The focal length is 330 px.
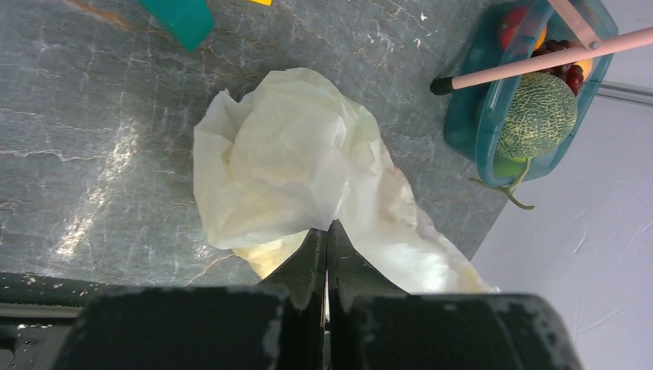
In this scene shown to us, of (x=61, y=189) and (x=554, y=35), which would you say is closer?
(x=61, y=189)

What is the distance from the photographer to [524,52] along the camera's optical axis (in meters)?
0.34

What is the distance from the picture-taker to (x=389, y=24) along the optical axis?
319 millimetres

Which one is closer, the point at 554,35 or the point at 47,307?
the point at 47,307

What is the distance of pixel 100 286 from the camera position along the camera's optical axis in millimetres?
244

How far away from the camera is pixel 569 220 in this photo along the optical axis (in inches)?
29.56

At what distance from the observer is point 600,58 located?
56.3 cm

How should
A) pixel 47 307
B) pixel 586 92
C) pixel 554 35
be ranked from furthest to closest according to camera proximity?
pixel 586 92
pixel 554 35
pixel 47 307

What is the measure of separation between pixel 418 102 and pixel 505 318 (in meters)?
0.40

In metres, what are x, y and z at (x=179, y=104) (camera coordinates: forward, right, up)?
(0.226, -0.104, 0.056)

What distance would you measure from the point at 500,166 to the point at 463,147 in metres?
0.07

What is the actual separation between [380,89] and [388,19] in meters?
0.07

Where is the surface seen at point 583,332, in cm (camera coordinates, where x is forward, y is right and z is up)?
(67.4, 51.3, -29.8)

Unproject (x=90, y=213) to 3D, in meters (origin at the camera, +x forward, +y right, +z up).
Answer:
(0.218, -0.160, -0.017)

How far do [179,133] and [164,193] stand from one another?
0.05m

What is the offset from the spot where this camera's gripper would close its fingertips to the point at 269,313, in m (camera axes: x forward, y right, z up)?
(-0.114, -0.004, 0.005)

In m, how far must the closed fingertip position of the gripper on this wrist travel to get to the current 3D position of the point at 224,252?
0.19

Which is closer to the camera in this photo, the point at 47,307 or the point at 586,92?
the point at 47,307

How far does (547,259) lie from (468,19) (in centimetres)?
60.1

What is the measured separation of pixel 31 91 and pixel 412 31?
0.31 m

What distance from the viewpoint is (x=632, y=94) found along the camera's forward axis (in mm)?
751

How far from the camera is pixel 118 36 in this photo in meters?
0.19

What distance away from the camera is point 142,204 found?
0.24 metres

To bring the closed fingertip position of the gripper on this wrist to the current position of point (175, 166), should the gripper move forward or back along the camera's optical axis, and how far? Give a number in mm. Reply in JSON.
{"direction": "forward", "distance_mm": 93}

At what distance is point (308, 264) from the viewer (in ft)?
0.31

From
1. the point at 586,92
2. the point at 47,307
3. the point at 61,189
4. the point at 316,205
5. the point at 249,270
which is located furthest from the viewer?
the point at 586,92

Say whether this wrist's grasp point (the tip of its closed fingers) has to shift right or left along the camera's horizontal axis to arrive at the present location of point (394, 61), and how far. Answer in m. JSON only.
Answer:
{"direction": "right", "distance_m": 0.067}
